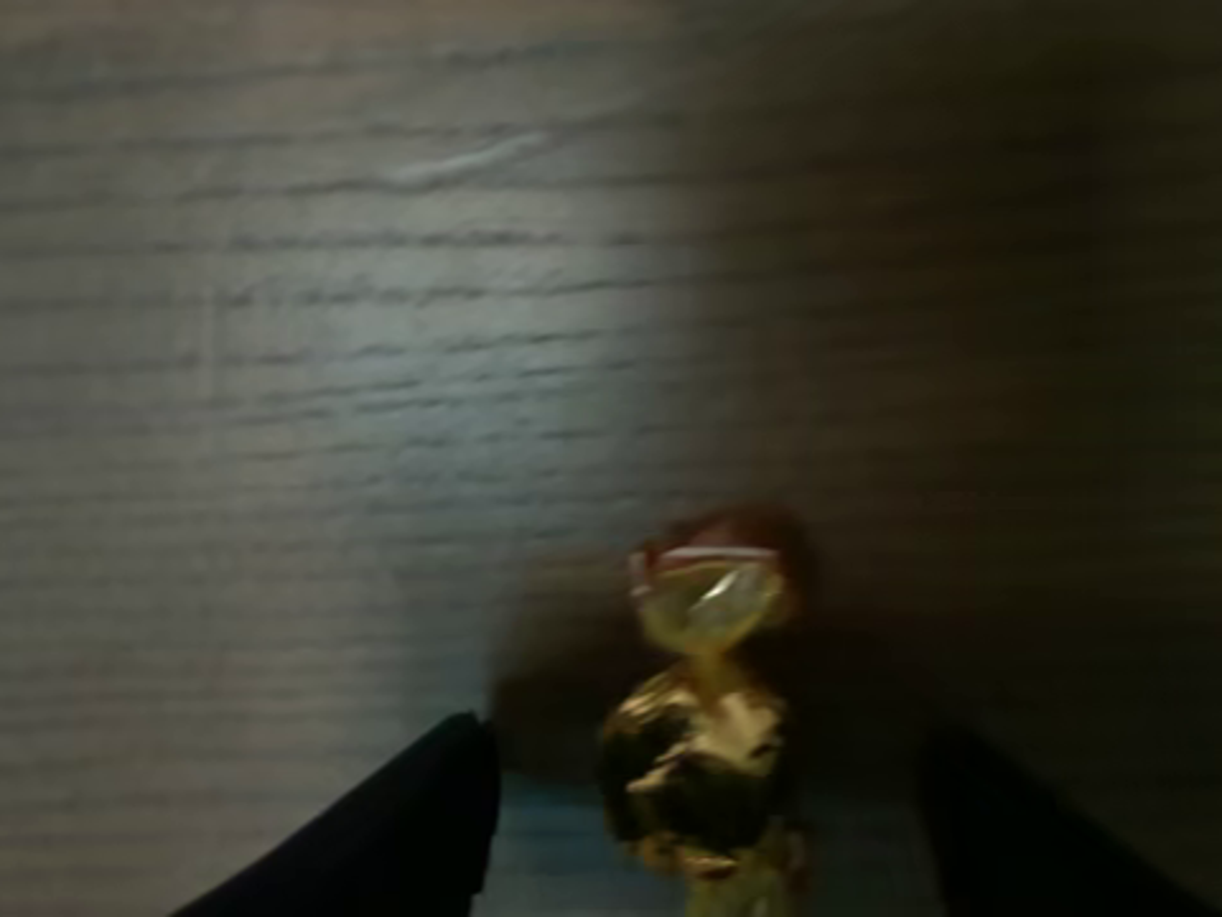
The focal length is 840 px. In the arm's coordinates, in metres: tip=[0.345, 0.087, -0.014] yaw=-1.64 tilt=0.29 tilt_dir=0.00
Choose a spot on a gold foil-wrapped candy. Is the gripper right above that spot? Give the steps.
Gold foil-wrapped candy: pixel (693, 765)
Spot straight below the gripper: (723, 722)
Offset right in the image ≈ -0.003 m
Offset up in the image ≈ 0.001 m
Image right, in the arm's axes = (cos(yaw), sin(yaw)) = (cos(-1.64), sin(-1.64)) = (-0.069, -0.998)
Image up, in the arm's axes = (-sin(yaw), cos(yaw)) = (0.998, -0.069)
Move = offset right * image right + offset up * image up = -0.003 * (-0.069, -0.998) + 0.001 * (0.998, -0.069) = (0.001, 0.003) m
New position = tip + move = (0.345, 0.087) + (0.001, 0.003) = (0.346, 0.090) m
Distance to move = sqrt(0.001^2 + 0.003^2) = 0.003 m
Lined up (within 0.02 m)? 0.003 < 0.02, so yes
